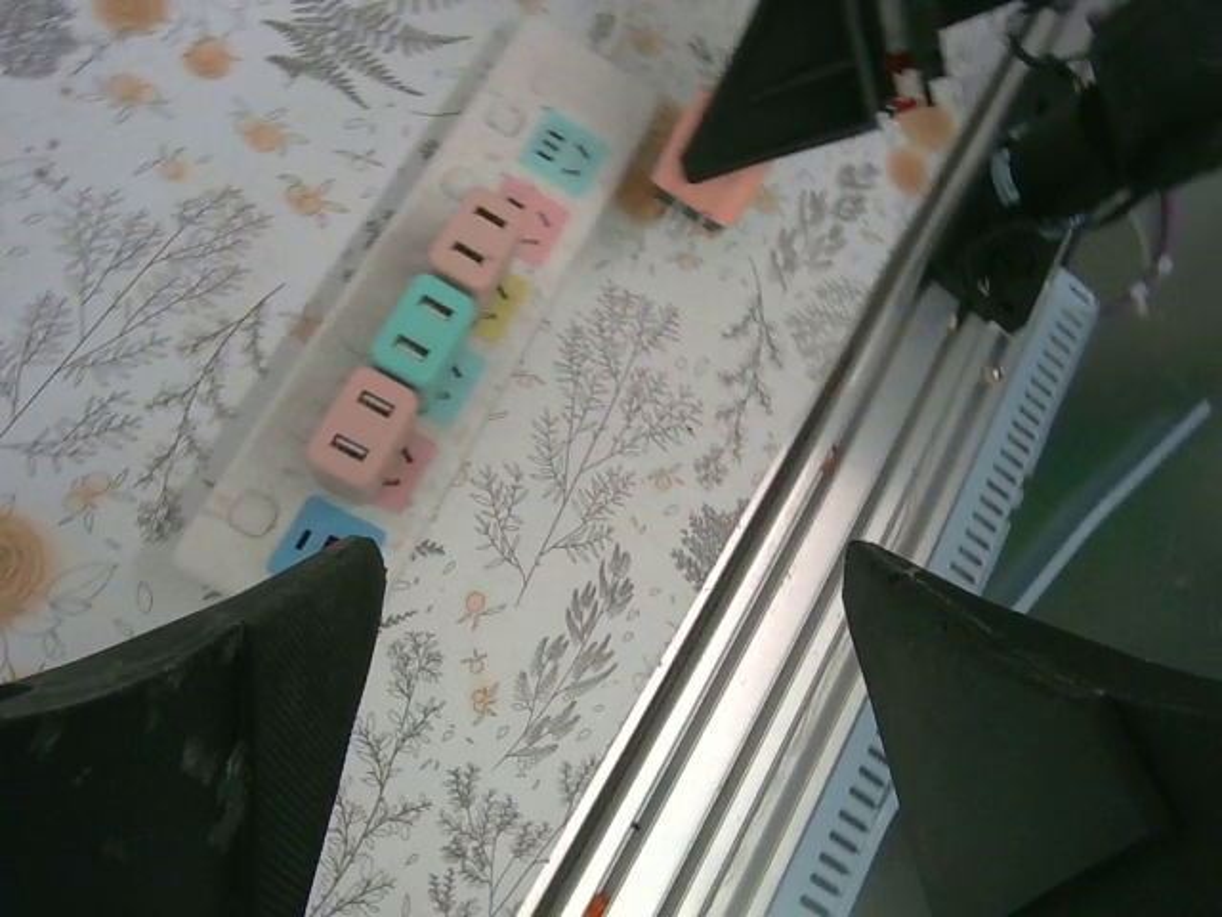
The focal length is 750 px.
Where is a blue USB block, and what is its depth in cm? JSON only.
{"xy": [422, 335], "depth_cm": 27.0}
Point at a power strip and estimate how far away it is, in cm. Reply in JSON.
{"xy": [554, 96], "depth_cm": 35.5}
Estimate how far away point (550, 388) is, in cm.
36.1
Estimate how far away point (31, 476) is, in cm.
29.3
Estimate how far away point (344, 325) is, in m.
0.308
